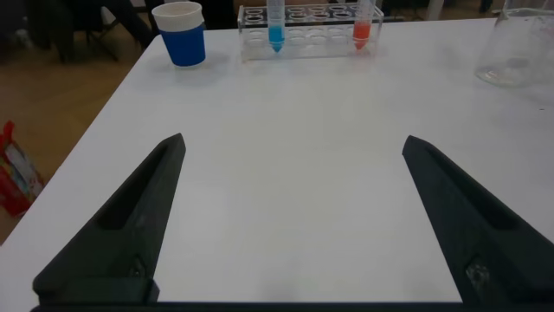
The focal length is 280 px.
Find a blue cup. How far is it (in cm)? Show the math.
Position in the image: (177, 16)
Endpoints: (162, 37), (203, 30)
Span in pixels = sqrt((203 - 162)^2 + (37 - 30)^2) = 42 px
Physical span ≈ 6.5 cm
Distance = focal length * physical span / span in pixels = 280 * 6.5 / 42 = 43.3 cm
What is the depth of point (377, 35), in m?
0.489
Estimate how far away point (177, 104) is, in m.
0.398
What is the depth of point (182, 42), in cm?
43.9
